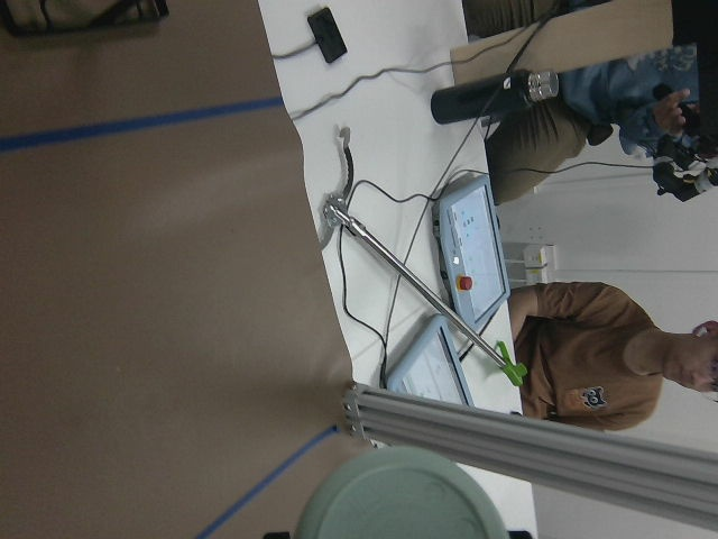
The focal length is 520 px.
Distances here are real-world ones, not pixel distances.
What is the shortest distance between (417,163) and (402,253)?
0.180 metres

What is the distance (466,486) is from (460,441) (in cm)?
44.3

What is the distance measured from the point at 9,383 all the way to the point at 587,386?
4.934ft

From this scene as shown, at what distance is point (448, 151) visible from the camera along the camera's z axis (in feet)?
3.606

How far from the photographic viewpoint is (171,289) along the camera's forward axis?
48.3 centimetres

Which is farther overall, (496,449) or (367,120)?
(367,120)

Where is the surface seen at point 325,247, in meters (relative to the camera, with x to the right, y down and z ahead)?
(-0.052, -0.038, 0.824)

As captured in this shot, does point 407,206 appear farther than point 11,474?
Yes

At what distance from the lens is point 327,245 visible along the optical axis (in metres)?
0.828

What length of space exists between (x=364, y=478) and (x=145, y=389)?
34.9cm

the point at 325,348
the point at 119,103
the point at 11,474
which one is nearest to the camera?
the point at 11,474

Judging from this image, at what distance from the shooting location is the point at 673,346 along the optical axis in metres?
1.328

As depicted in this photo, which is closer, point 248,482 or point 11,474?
point 11,474

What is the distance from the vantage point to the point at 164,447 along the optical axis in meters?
0.493

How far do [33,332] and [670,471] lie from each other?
1.737 feet

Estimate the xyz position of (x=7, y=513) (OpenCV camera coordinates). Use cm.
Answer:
(-26.1, 18.0, 38.4)

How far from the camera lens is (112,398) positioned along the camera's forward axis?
445mm

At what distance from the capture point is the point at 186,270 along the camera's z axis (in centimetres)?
49.6

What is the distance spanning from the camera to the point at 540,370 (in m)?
1.591

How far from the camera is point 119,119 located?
1.407ft

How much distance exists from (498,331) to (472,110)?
588 millimetres

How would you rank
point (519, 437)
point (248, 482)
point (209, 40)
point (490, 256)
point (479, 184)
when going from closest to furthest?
point (209, 40) → point (519, 437) → point (248, 482) → point (479, 184) → point (490, 256)

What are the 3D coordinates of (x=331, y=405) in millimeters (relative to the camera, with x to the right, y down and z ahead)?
(-37, 182, 705)
